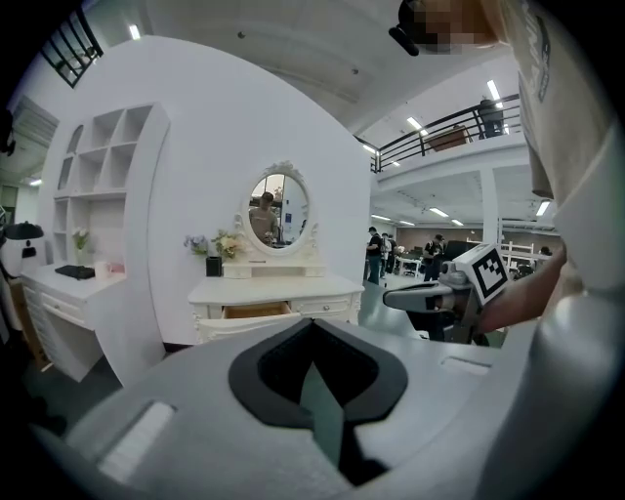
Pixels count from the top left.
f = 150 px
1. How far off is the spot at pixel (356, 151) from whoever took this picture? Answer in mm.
It's roughly 1353mm from the lens.
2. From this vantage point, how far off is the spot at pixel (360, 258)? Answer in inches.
The camera is 56.8in from the spot at pixel (360, 258).
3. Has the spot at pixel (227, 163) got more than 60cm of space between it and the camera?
yes
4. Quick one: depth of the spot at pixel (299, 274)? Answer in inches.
About 43.7in from the camera.
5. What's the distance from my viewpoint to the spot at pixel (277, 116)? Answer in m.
I'd say 0.985m.
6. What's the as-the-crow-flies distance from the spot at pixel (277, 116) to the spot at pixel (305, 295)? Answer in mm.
About 1405mm, straight-line.
